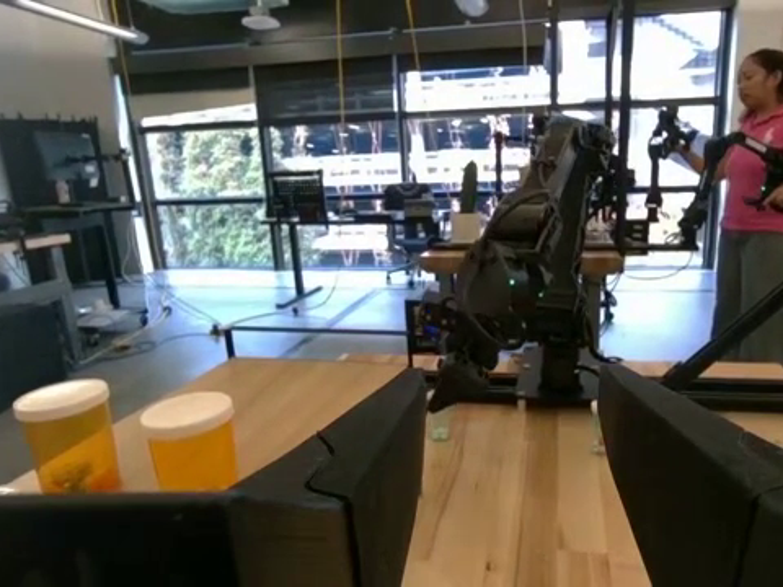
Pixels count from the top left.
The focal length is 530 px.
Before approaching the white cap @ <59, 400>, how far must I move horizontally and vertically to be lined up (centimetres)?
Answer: left by 24.5 centimeters, down by 10.4 centimeters
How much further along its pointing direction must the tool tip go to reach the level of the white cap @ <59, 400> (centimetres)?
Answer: 16.7 centimeters
